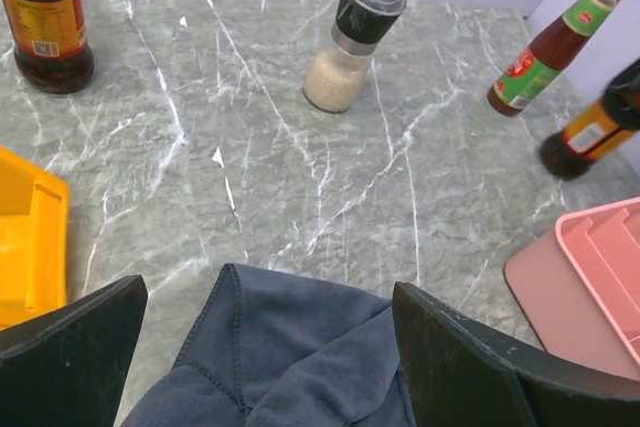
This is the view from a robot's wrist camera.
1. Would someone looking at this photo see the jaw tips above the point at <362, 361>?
Yes.
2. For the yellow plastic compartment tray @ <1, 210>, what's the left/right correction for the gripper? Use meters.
0.212 meters left or so.
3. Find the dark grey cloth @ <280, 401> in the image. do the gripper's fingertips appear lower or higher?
The gripper's fingertips are higher in the image.
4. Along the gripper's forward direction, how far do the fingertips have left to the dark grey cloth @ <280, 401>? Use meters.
Approximately 0.014 meters.
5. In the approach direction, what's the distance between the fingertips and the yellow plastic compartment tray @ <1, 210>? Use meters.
About 0.139 meters along the axis.
